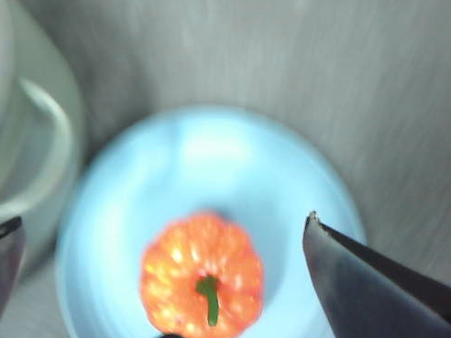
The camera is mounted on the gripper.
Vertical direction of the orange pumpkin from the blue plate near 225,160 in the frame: down
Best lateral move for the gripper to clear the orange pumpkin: left.
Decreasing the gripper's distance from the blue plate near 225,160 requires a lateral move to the right.
